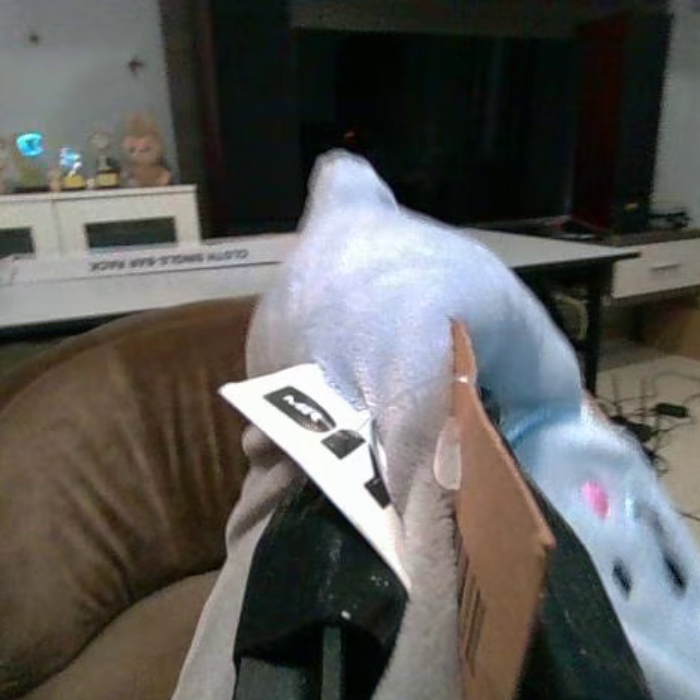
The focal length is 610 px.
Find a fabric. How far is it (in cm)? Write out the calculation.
Position in the image: (80, 486)
Edge pixels: (4, 379), (147, 595)
Span in the image = sqrt((147 - 4)^2 + (595 - 379)^2) = 259 px
Physical span ≈ 33.8 cm
Depth = focal length * physical span / span in the image = 610 * 33.8 / 259 = 79.6 cm
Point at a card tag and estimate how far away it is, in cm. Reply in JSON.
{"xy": [292, 404], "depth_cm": 8.9}
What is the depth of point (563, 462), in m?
0.117
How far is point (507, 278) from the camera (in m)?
0.122
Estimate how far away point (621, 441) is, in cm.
12.9
